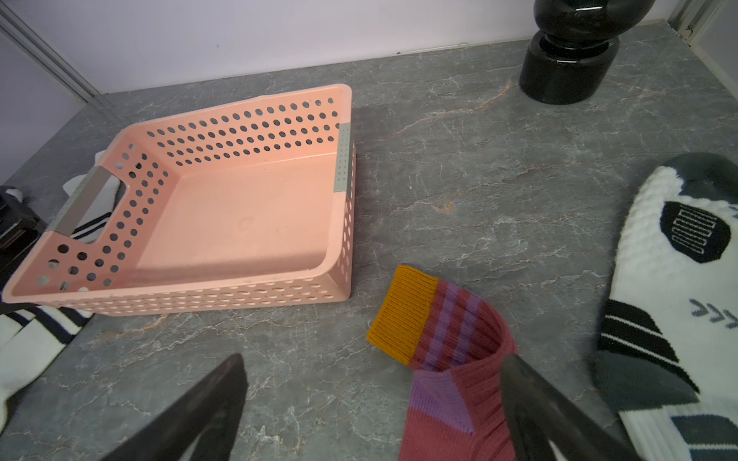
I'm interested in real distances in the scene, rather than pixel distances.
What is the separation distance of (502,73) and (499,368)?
37.6 centimetres

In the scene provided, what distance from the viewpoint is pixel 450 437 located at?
0.18 meters

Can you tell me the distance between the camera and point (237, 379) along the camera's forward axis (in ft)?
0.30

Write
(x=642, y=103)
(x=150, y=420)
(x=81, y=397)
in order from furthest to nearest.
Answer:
(x=642, y=103) → (x=81, y=397) → (x=150, y=420)

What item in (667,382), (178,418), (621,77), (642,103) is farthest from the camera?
(621,77)

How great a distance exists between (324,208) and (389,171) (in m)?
0.09

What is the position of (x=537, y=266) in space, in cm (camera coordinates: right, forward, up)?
(14.8, 23.1, -3.6)

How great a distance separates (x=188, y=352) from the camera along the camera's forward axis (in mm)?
248

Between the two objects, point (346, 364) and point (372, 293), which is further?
point (372, 293)

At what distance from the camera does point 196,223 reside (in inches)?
12.98

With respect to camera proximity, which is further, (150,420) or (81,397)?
(81,397)

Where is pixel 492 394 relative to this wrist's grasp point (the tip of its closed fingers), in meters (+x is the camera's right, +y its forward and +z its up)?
(0.079, 0.073, -0.053)

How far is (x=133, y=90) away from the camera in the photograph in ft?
2.02

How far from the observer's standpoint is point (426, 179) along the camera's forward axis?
0.30 m

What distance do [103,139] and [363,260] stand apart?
1.918ft

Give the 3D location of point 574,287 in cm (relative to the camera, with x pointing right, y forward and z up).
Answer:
(17.1, 21.7, -5.0)

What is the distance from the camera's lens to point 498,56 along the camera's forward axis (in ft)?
1.31

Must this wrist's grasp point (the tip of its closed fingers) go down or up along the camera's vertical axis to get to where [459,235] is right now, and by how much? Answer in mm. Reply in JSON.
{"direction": "up", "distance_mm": 40}

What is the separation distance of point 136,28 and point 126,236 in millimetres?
450

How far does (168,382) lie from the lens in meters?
0.24

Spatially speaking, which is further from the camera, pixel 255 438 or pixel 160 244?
pixel 160 244

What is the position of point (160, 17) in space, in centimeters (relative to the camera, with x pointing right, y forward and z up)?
(-39.4, 48.2, 35.9)

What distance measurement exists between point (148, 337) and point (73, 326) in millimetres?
105

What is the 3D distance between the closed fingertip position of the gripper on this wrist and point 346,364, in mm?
138

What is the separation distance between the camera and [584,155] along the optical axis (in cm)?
28.2

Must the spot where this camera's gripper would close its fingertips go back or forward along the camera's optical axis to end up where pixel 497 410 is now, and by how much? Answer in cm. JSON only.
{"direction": "forward", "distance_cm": 7.3}

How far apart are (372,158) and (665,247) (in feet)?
0.93
